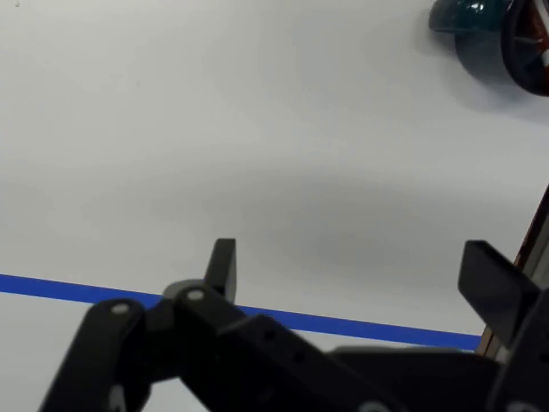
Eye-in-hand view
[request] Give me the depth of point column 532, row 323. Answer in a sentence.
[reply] That's 9.7 cm.
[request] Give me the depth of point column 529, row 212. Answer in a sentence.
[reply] That's 47.3 cm.
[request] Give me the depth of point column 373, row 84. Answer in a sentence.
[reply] That's 41.1 cm.
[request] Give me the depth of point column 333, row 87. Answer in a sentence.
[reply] That's 41.0 cm.
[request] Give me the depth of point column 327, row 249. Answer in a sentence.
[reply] That's 47.6 cm.
